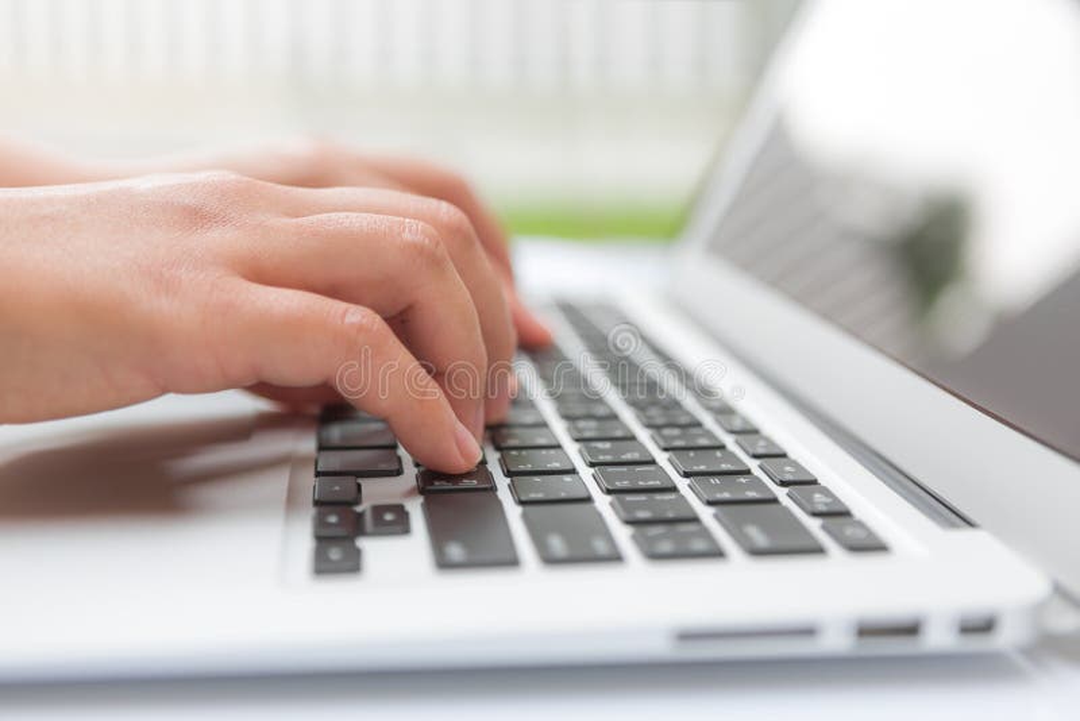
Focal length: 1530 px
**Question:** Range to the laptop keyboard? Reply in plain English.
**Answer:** By my estimate, the laptop keyboard is 325 mm from the camera.

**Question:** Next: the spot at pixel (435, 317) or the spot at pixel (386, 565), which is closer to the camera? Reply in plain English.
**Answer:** In the comparison between the spot at pixel (435, 317) and the spot at pixel (386, 565), the closer to the camera is the spot at pixel (386, 565).

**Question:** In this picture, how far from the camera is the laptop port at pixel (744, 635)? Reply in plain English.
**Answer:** The picture puts the laptop port at pixel (744, 635) at a depth of 265 mm.

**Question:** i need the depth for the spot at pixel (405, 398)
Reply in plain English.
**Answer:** The spot at pixel (405, 398) lies at roughly 323 mm from the camera.

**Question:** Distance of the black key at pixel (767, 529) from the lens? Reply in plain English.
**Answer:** Measured from the camera, the black key at pixel (767, 529) is 291 mm away.

